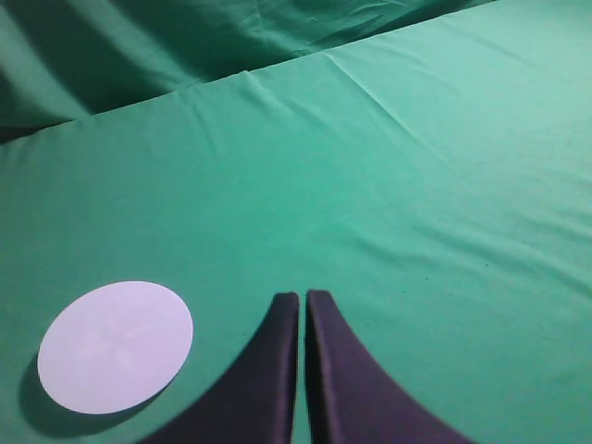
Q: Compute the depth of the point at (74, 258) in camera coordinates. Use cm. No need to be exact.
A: 45 cm
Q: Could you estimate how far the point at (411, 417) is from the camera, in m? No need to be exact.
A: 0.07 m
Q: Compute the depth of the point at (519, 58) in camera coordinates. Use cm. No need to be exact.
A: 64 cm
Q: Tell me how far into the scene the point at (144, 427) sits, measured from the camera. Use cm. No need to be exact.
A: 32 cm
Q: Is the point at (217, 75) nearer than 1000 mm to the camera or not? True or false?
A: true
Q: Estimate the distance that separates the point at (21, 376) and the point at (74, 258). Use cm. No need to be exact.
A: 12 cm
